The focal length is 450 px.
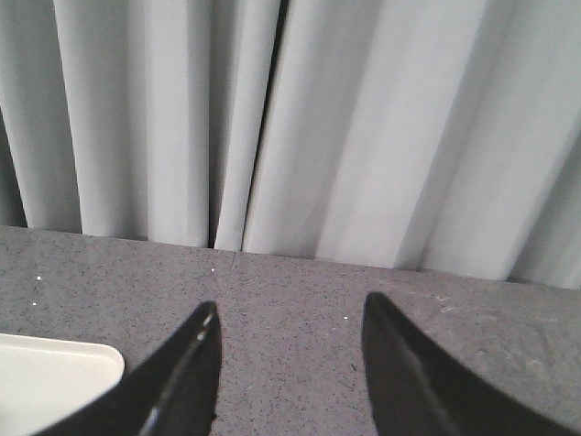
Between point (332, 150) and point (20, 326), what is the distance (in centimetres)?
44.0

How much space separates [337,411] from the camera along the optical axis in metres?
0.486

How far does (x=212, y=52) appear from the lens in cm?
53.9

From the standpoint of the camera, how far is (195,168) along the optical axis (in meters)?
0.609

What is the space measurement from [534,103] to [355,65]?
0.757 ft

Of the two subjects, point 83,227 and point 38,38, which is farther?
point 83,227

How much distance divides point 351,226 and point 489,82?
271 mm

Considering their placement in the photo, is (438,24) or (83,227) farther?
(83,227)

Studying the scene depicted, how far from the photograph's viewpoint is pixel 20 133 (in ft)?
1.979

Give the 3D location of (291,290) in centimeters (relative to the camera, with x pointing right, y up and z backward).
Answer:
(0.2, -10.1, -62.9)

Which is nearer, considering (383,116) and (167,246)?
(383,116)

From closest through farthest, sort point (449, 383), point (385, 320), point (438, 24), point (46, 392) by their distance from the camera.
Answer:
point (449, 383)
point (385, 320)
point (46, 392)
point (438, 24)

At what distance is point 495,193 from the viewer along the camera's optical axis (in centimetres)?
64.1

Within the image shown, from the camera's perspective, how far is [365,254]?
707 millimetres

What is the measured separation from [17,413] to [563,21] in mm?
711

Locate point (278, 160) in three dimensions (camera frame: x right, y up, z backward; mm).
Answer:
(-16, 76, -598)

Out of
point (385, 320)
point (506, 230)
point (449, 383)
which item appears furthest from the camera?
point (506, 230)

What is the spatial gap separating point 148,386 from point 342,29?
1.708ft

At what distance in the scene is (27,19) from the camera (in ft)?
1.766

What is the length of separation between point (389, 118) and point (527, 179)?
0.209 m

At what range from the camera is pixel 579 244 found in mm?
678

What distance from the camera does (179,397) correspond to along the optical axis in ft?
0.244

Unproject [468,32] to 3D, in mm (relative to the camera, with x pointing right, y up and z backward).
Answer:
(199, 207, -505)
